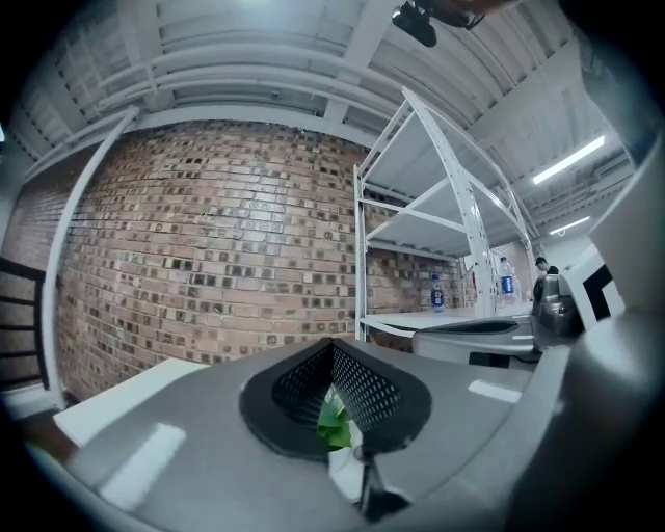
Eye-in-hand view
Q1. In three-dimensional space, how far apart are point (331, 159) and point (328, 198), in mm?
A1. I get 365 mm.

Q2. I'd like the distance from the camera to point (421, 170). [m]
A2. Around 0.832 m.

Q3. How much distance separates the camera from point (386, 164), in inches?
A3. Roughly 32.4 in from the viewpoint.

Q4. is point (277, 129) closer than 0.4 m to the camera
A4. Nope

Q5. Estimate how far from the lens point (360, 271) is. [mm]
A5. 805 mm or so.

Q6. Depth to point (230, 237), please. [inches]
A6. Close to 27.4 in.

